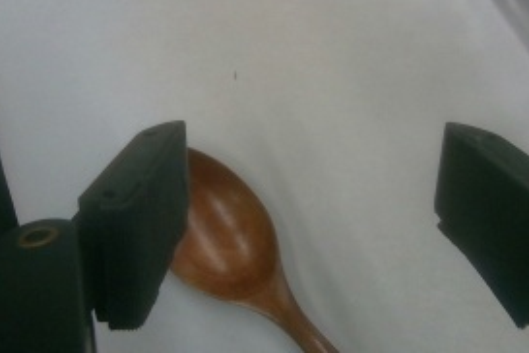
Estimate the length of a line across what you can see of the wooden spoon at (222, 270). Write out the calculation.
Real size ≈ 3.3 cm
Opposite edges: (193, 286), (276, 244)
Size in pixels = sqrt((276 - 193)^2 + (286 - 244)^2) = 93 px
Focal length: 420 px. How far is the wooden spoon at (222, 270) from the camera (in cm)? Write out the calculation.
Distance from the camera = focal length * real size / size in pixels = 420 * 3.3 / 93 = 14.9 cm
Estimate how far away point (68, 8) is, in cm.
19.4
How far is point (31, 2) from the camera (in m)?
0.194
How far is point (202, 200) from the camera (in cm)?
15.2
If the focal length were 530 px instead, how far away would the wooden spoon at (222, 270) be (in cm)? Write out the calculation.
Distance from the camera = focal length * real size / size in pixels = 530 * 3.3 / 93 = 18.8 cm
